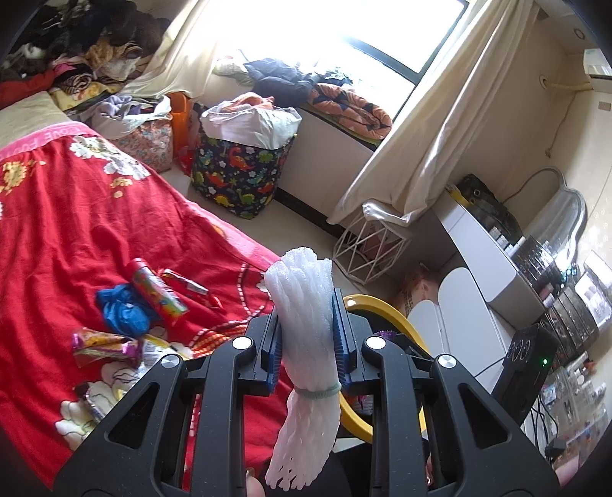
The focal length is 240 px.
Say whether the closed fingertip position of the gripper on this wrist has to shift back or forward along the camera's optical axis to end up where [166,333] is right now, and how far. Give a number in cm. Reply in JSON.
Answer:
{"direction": "forward", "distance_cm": 8.8}

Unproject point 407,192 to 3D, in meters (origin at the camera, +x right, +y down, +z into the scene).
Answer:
(0.559, -0.281, 1.188)

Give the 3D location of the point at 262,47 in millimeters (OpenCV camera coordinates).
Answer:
(-346, -1576, 1384)

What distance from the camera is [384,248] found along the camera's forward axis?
1305mm

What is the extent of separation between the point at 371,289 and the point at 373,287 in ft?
0.12

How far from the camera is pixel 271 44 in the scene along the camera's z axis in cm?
138.2

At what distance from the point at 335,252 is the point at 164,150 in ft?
4.05

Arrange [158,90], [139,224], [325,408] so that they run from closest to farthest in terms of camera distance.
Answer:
[325,408]
[139,224]
[158,90]

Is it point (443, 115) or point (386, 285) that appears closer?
point (443, 115)

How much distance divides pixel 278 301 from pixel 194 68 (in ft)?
5.71

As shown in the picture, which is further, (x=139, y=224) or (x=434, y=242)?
(x=434, y=242)

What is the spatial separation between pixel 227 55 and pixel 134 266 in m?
1.82

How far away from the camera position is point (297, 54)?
144.7 cm

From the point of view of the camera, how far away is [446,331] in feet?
2.09

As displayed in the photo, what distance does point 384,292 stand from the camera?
142.5cm

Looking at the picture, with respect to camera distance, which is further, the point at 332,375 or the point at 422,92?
the point at 422,92

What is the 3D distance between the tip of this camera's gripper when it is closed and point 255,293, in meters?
0.21

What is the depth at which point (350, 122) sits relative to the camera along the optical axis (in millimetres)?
1252

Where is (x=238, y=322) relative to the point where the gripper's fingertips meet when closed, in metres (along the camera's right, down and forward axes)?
(-0.082, 0.063, 0.140)

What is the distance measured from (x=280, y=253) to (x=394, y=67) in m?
1.83

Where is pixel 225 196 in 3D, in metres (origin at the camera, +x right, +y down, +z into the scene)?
(-0.425, -0.249, 1.183)

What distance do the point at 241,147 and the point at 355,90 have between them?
0.84 meters

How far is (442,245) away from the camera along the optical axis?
137.5 cm

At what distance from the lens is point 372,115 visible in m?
1.22

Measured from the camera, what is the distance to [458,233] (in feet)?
2.87

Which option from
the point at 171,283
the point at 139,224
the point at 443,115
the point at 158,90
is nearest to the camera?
the point at 171,283

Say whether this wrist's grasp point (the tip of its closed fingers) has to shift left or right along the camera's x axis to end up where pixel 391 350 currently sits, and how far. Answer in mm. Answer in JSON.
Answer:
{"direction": "right", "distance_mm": 30}
